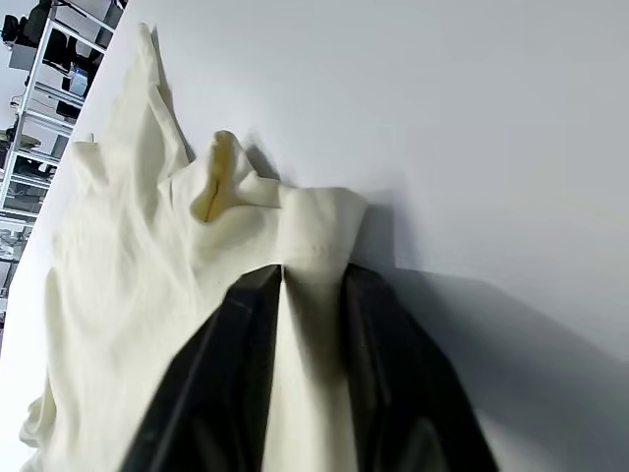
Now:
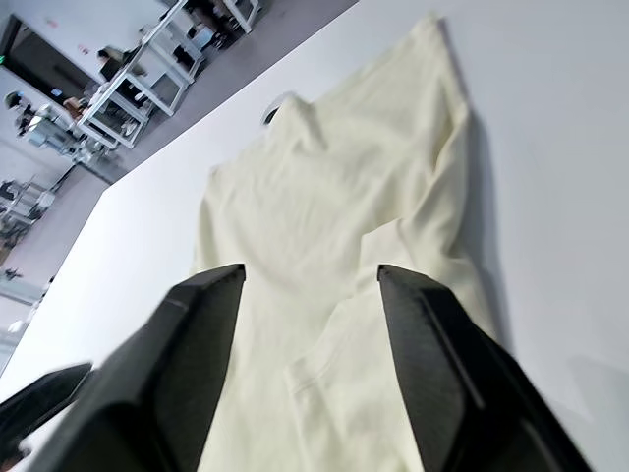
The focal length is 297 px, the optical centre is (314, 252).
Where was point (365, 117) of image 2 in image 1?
[121, 144]
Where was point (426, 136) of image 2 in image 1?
[144, 151]
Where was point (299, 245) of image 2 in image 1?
[98, 293]
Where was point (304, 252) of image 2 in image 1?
[99, 299]
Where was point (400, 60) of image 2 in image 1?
[135, 76]
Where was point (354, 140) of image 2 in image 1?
[117, 170]
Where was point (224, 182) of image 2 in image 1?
[63, 246]
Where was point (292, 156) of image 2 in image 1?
[91, 202]
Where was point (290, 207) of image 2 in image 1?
[92, 256]
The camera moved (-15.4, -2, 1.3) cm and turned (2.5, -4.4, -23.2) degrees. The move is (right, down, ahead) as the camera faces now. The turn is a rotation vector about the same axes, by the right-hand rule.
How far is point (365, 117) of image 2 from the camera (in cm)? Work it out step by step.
In image 1: (121, 144)
Lens distortion: small
Without the rotation = (121, 144) rotated by (-2.5, 4.4, 23.2) degrees = (206, 103)
Shift in x = 206 - 365 = -159 px
Pixels from centre = 206 - 314 = -108 px
Depth = (focal length * move right - pixels from centre * move ahead) / shift = (297 * (-15.4) - (-108) * 1.3) / (-159) = (-4573.8 - (-140.4)) / (-159) = -4433.4 / (-159) = 27.9 cm
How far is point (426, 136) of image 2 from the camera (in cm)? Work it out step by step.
In image 1: (144, 151)
Lens distortion: small
Without the rotation = (144, 151) rotated by (-2.5, 4.4, 23.2) degrees = (223, 117)
Shift in x = 223 - 426 = -203 px
Pixels from centre = 223 - 314 = -91 px
Depth = (focal length * move right - pixels from centre * move ahead) / shift = (297 * (-15.4) - (-91) * 1.3) / (-203) = (-4573.8 - (-118.3)) / (-203) = -4455.5 / (-203) = 21.9 cm
